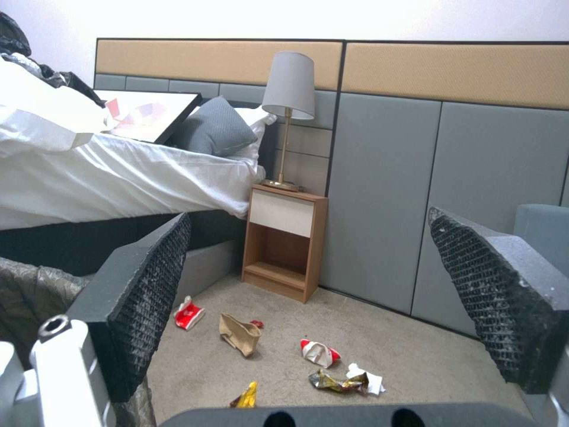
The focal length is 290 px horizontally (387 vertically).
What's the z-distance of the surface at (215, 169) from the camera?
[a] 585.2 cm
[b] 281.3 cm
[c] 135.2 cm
c
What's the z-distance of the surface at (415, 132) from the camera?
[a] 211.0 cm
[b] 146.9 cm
b
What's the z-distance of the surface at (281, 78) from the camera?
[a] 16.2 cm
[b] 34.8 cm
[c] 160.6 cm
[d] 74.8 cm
c
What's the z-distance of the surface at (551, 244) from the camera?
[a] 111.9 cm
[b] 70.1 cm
a
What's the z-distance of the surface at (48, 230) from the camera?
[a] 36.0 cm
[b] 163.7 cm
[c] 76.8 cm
c
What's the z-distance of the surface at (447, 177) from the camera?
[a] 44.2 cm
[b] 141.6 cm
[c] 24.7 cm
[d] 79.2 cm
b
